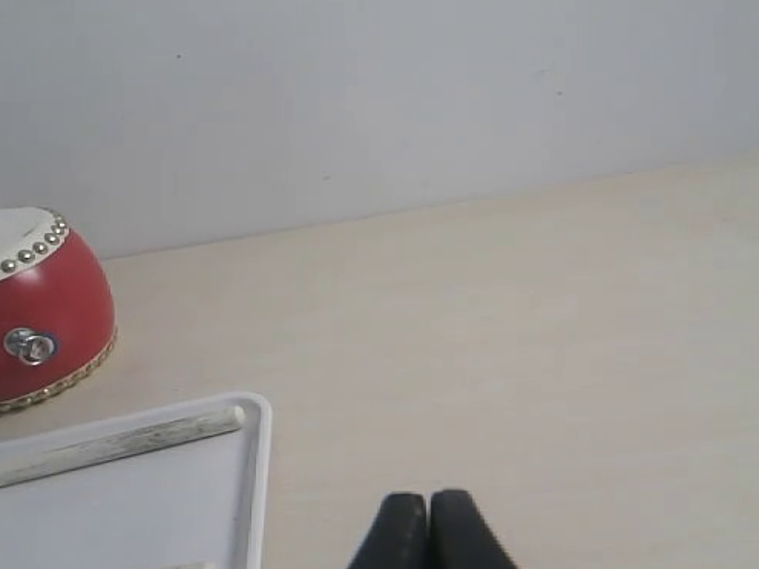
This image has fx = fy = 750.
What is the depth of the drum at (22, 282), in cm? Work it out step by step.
Actual size ≈ 13.9 cm
Endpoints: (22, 207), (22, 407)
Size in pixels = 407 − 207 = 200 px
Depth = focal length × actual size / size in pixels = 750 × 13.9 / 200 = 52.1 cm
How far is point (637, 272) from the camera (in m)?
0.518
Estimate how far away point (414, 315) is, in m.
0.523
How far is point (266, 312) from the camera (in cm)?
56.6
